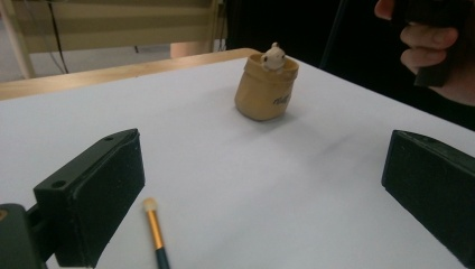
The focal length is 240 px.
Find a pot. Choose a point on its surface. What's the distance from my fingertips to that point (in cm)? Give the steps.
Where the fingertips would meet: pixel (259, 148), depth ≈ 11.2 cm
Pot: pixel (267, 89), depth ≈ 31.9 cm
Forward = object depth − fingertip depth = 31.9 − 11.2 = 20.7 cm
Right of the fingertips ≈ 3.0 cm
Down from the fingertips ≈ -6.6 cm
Distance = √(forward² + right² + down²) = √(20.7² + 3.0² + (-6.6)²) = 21.9 cm
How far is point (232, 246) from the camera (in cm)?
18.9
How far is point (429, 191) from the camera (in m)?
0.074
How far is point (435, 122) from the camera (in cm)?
43.0
